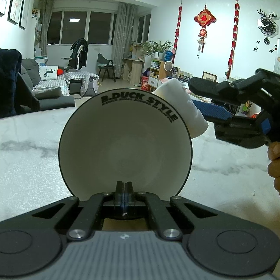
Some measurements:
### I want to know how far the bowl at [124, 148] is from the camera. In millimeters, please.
144mm

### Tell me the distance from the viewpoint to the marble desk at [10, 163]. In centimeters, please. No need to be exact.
18cm

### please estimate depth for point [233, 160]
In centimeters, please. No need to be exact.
29cm

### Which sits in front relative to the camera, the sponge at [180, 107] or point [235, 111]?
the sponge at [180, 107]

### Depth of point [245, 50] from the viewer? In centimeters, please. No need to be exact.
174cm

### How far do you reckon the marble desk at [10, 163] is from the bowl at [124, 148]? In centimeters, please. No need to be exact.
18cm

